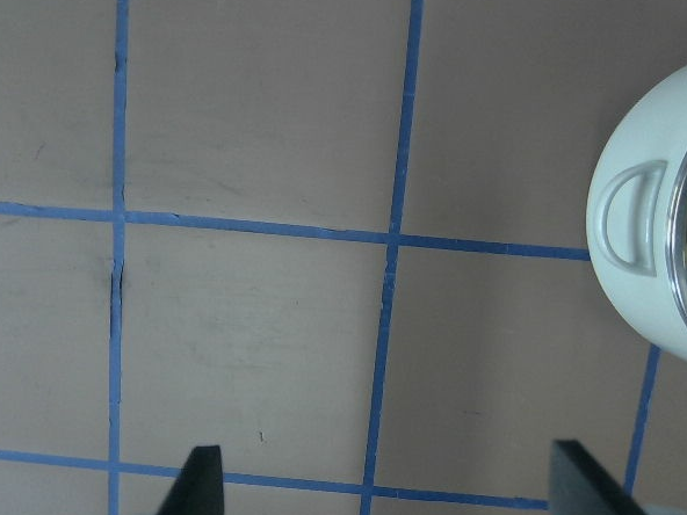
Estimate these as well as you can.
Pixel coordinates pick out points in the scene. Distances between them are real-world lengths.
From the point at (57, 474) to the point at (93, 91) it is 35.9 cm.
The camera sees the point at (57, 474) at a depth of 50.9 cm.
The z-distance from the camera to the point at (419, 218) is 46.3 cm.
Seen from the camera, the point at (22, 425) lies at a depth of 50.2 cm.
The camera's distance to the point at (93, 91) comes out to 45.3 cm.
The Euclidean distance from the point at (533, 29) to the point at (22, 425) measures 57.5 cm.
